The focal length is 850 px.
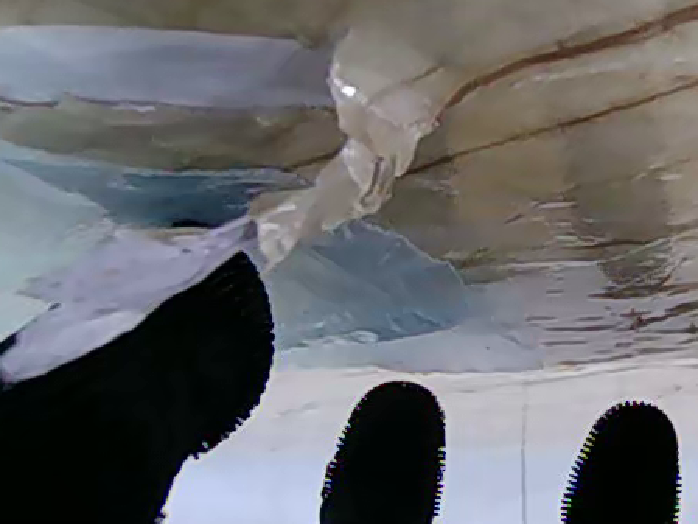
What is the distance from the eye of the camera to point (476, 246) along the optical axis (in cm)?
11.2

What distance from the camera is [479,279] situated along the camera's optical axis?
0.417 feet

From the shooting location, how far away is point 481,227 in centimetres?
10.5

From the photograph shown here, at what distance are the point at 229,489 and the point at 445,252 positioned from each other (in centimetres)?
43.2

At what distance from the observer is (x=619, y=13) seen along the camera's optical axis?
2.36 inches

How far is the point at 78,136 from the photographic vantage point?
88mm

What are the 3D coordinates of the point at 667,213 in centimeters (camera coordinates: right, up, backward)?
(3.9, 0.6, -9.8)

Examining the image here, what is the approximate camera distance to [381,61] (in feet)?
0.225

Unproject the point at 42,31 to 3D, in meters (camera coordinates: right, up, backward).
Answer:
(-0.023, 0.018, -0.072)

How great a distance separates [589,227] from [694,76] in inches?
1.51

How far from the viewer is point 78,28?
0.071 meters

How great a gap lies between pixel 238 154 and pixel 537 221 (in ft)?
0.119

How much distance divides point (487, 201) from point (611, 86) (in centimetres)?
2.9

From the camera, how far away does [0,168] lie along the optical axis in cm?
9.6

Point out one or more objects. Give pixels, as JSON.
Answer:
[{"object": "film", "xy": [367, 123]}]
